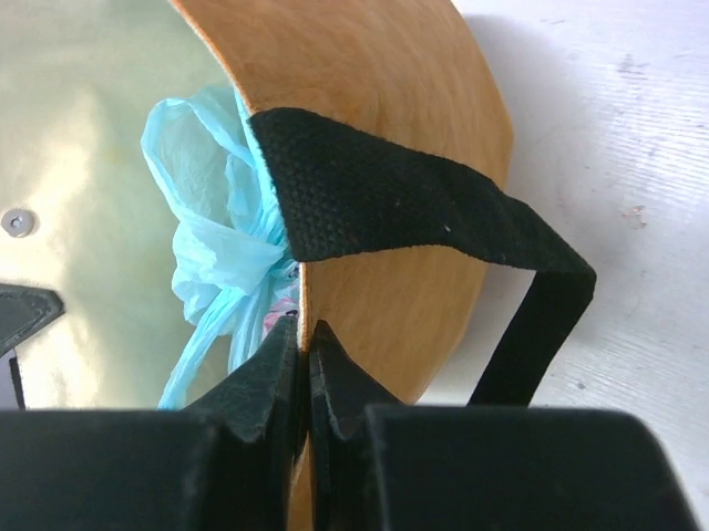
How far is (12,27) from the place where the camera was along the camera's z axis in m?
0.216

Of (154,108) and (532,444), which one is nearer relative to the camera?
(532,444)

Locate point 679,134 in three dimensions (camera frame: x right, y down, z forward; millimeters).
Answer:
(206, -83, 322)

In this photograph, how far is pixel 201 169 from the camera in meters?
0.239

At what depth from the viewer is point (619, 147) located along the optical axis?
13.44 inches

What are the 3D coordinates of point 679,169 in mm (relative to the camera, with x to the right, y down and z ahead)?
(207, -61, 324)

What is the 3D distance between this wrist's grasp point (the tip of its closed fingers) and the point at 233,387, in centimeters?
6.3

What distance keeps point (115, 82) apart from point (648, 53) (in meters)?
0.329

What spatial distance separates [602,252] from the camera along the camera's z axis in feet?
1.163

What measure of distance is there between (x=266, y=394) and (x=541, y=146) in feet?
1.126

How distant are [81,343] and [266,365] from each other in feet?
0.623

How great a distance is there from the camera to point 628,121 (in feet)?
1.106

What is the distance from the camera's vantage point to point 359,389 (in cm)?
8.7

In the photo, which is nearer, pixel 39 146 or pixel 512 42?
pixel 39 146

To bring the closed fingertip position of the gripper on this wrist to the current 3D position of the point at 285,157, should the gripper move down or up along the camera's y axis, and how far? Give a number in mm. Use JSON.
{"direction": "up", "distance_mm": 42}

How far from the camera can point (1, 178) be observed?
226 mm

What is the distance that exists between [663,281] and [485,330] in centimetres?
12.7

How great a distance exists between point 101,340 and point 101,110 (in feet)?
0.397

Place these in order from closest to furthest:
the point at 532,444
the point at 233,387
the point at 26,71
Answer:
the point at 532,444, the point at 233,387, the point at 26,71

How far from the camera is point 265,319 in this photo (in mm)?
220

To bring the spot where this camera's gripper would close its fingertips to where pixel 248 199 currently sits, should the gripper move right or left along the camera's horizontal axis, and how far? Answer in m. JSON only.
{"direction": "left", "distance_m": 0.037}

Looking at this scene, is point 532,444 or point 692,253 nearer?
point 532,444

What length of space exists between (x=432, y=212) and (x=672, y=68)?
0.287 metres

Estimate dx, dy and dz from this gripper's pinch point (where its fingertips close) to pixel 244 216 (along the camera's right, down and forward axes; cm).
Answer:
(-3.9, -4.3, 8.8)

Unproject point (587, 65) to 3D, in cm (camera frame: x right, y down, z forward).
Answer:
(16.1, -13.9, 34.7)

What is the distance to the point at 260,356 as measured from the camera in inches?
4.11

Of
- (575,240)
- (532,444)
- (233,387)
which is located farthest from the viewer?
(575,240)
